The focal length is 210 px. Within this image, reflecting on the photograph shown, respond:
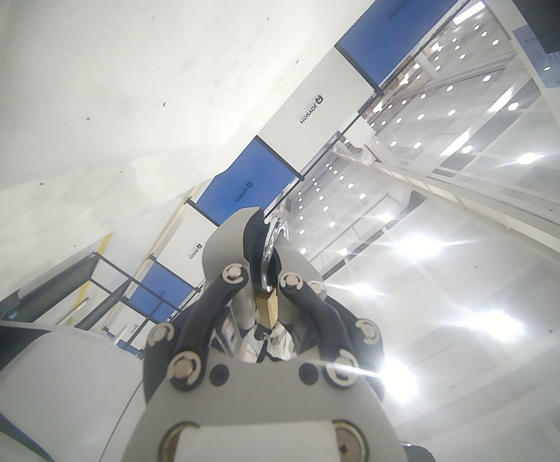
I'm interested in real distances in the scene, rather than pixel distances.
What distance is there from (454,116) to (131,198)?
6590mm

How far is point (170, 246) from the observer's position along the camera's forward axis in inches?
158.39

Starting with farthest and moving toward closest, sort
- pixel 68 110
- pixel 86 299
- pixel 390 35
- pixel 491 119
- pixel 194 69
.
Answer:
pixel 491 119
pixel 86 299
pixel 390 35
pixel 194 69
pixel 68 110

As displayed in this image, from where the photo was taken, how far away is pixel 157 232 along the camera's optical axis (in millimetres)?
3499

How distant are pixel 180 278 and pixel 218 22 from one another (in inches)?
184.98

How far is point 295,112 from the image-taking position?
2.739 m

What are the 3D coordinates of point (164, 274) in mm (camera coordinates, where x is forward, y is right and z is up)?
(4296, -2245, -907)

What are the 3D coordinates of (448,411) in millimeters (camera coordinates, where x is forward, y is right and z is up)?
(3951, 3714, -3810)

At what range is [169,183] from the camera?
0.960 feet

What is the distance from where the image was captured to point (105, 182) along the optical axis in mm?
157

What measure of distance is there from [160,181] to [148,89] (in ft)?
0.514

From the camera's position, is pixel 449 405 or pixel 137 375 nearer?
pixel 137 375

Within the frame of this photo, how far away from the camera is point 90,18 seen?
0.212 feet

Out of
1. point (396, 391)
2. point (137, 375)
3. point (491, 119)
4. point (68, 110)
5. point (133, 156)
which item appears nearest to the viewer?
point (68, 110)

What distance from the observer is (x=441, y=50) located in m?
4.673

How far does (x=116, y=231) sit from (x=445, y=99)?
23.850 ft

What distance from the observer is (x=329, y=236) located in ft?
20.438

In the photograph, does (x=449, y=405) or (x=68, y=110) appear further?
(x=449, y=405)

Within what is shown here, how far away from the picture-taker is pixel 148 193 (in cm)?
25.6

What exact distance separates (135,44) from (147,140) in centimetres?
7.9

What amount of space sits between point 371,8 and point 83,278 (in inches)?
163.88

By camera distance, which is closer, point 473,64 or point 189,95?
point 189,95

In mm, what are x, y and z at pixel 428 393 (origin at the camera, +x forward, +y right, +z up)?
(4319, 3468, -3609)
